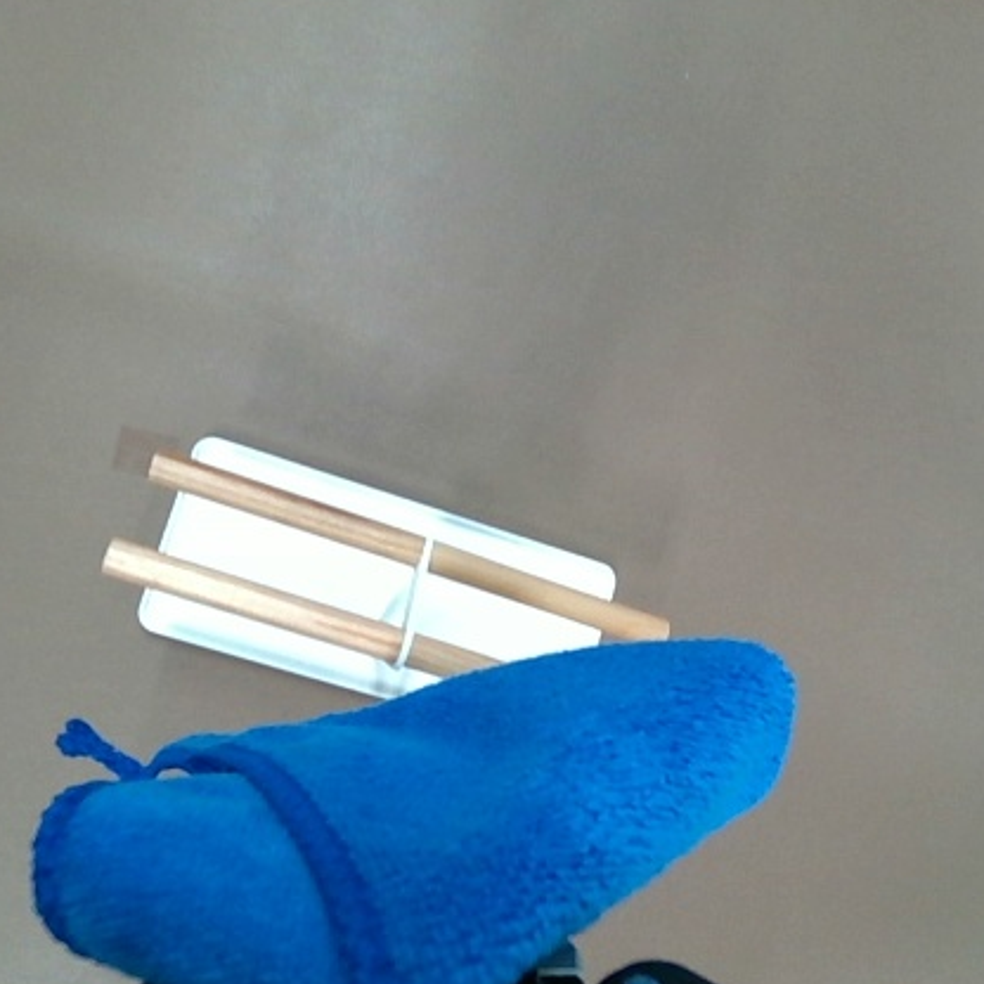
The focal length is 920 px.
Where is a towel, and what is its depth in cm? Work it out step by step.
Location: (431, 857)
Edge pixels: (57, 940), (696, 848)
Apparent span = sqrt((696 - 57)^2 + (940 - 848)^2) = 646 px
Real span ≈ 8.4 cm
Depth = focal length * real span / apparent span = 920 * 8.4 / 646 = 12.0 cm
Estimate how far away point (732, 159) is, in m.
0.55
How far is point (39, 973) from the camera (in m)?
0.46
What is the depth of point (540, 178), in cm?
52.6
